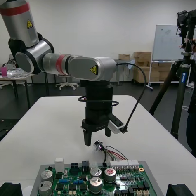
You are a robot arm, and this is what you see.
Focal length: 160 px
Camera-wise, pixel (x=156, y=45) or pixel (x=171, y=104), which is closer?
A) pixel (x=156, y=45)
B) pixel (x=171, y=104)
B
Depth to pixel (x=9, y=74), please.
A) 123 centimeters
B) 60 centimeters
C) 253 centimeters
C
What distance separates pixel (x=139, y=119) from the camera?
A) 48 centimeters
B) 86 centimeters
B
